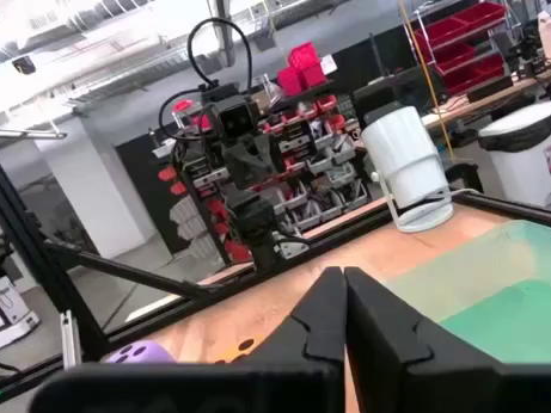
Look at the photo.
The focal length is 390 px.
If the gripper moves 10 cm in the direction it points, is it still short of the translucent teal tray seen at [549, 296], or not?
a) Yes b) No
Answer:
a) Yes
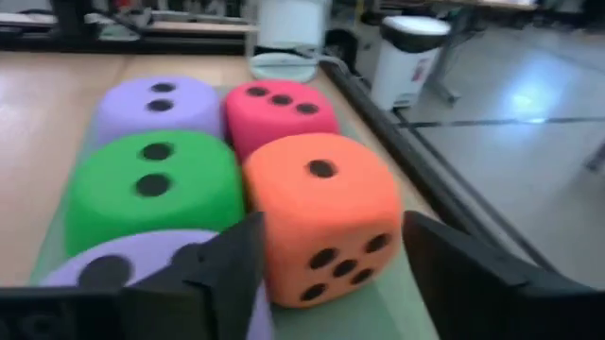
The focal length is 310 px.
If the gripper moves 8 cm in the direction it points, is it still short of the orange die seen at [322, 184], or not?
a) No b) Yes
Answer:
a) No
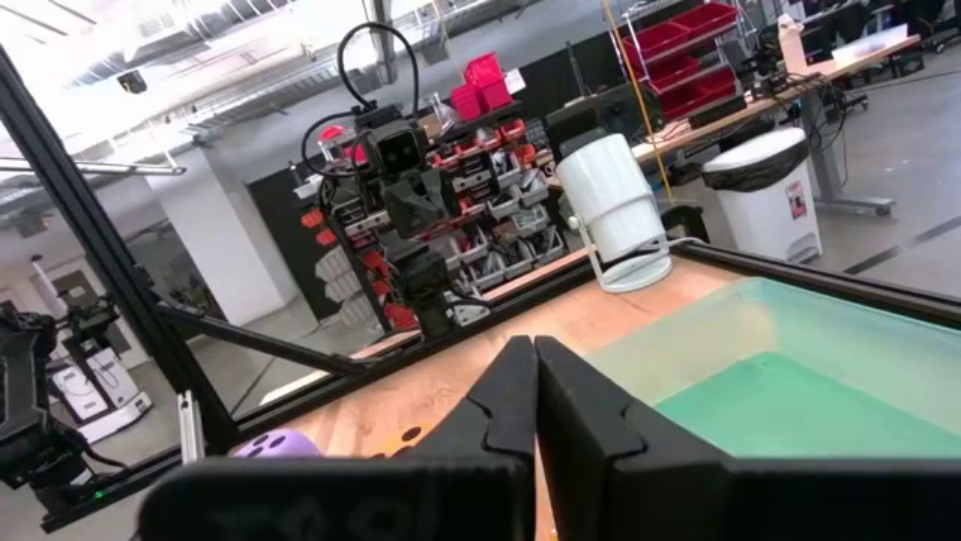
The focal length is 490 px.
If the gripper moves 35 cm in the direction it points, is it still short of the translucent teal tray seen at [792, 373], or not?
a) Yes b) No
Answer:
b) No
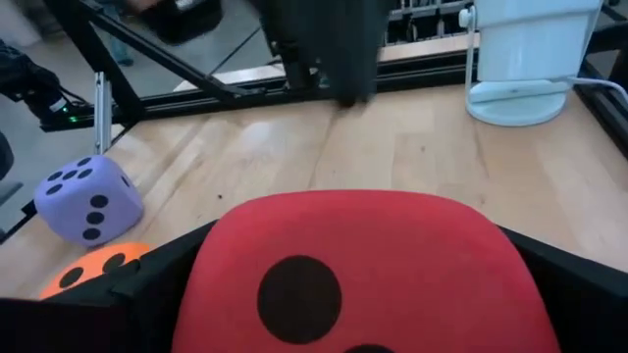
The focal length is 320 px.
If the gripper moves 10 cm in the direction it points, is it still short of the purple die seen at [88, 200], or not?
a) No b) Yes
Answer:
b) Yes
